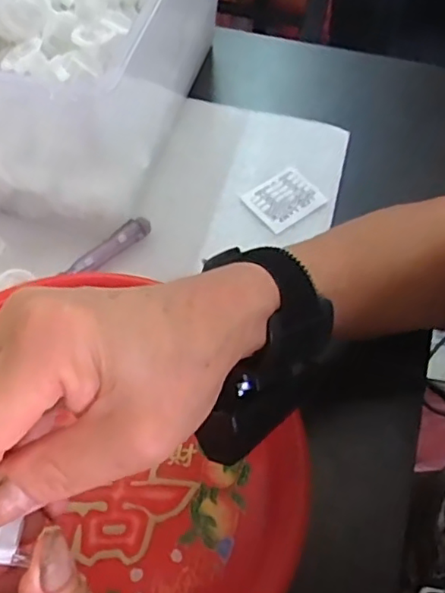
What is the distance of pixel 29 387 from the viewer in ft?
0.580

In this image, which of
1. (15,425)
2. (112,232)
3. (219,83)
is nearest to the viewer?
(15,425)

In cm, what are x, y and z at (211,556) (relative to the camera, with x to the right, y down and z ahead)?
(-0.6, 14.0, 31.3)

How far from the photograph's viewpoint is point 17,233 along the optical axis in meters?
0.443

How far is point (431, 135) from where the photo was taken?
50.0 centimetres

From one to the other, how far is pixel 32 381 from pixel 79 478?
0.036 meters

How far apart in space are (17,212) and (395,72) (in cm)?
34.2

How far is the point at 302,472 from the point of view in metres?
0.311

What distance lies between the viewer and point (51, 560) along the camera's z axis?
19.2 cm

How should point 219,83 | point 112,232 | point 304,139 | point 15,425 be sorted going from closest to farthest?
point 15,425, point 112,232, point 304,139, point 219,83

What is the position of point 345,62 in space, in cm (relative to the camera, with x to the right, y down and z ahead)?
(10.9, -20.7, 53.0)

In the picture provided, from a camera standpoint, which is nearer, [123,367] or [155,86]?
[123,367]

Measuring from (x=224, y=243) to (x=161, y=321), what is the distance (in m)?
0.241

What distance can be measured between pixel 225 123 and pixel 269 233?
0.113 m

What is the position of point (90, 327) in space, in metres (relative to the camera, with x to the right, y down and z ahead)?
(-0.040, 0.009, 0.178)

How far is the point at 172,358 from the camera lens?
0.191 metres

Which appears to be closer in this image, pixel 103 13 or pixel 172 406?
pixel 172 406

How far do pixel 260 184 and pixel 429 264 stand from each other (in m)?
0.172

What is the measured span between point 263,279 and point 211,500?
6.00 inches

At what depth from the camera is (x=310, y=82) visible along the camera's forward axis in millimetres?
511

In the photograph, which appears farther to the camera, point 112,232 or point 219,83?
point 219,83

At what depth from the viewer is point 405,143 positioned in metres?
0.496

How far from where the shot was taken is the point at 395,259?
0.301 meters
